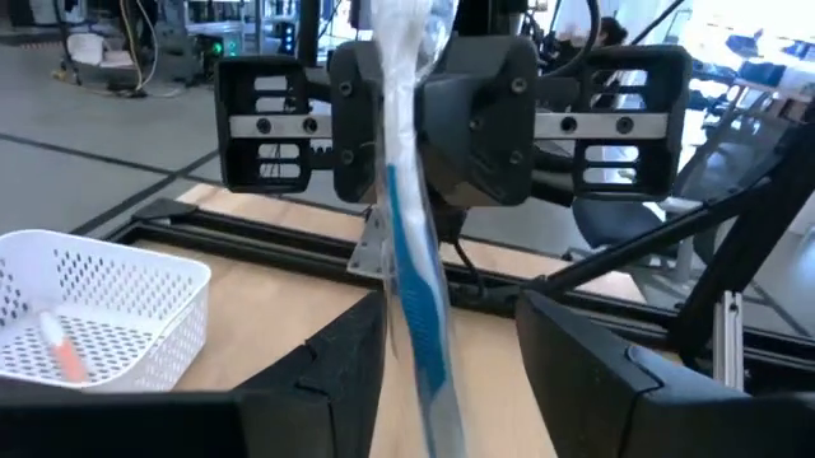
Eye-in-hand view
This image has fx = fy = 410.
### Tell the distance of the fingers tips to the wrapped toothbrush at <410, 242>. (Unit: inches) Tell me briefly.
I'd put it at 1.0 in.

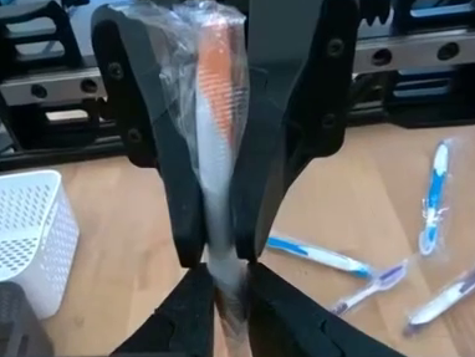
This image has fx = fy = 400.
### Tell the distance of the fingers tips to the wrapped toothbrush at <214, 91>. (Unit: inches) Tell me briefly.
I'd put it at 1.9 in.

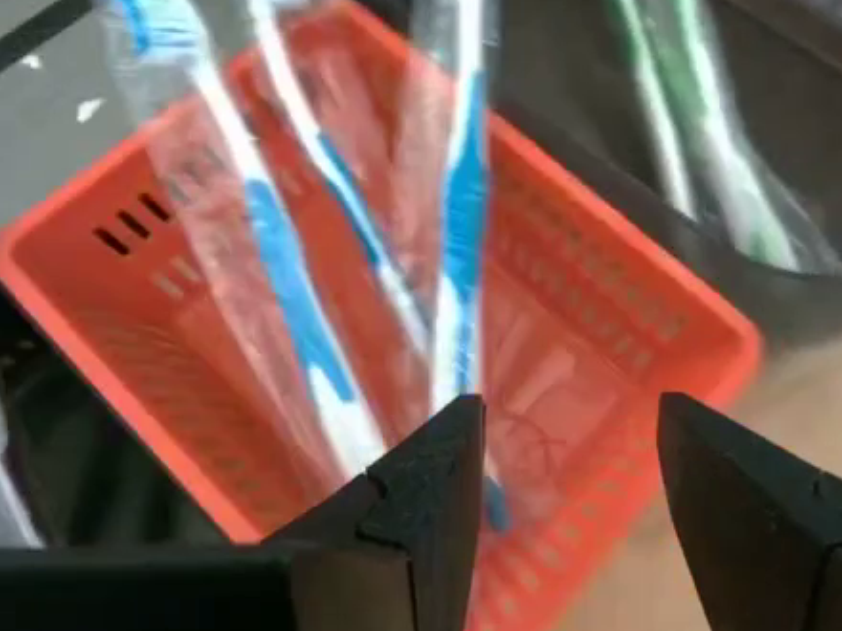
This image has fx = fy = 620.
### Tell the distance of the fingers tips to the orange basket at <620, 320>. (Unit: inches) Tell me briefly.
I'd put it at 2.8 in.

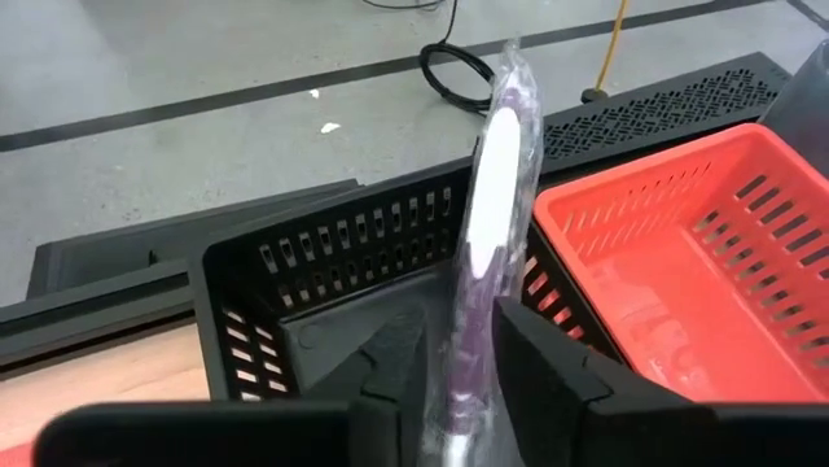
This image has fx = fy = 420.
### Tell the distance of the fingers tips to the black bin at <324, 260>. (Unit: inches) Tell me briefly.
I'd put it at 2.5 in.

